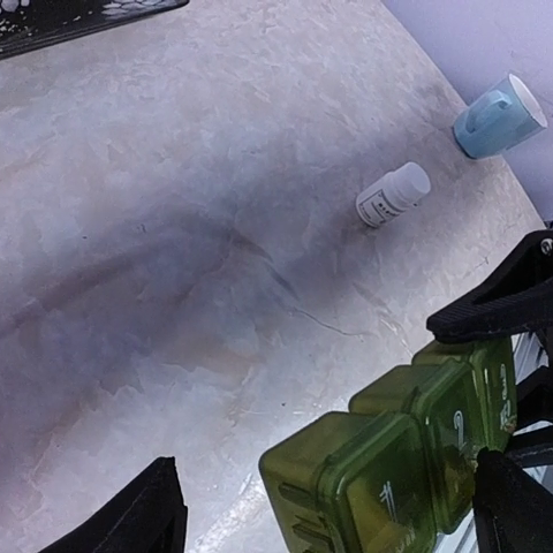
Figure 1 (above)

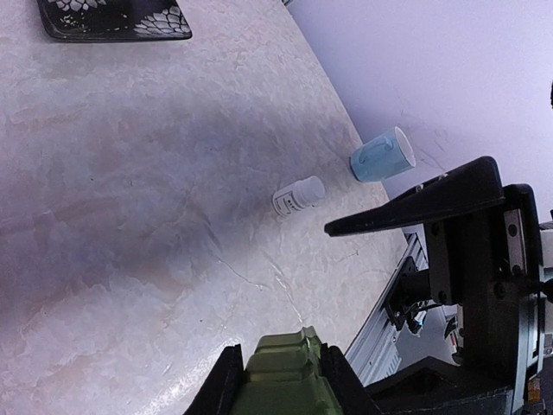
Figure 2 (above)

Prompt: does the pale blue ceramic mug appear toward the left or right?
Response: right

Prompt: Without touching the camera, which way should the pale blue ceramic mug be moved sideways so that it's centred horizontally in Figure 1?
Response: left

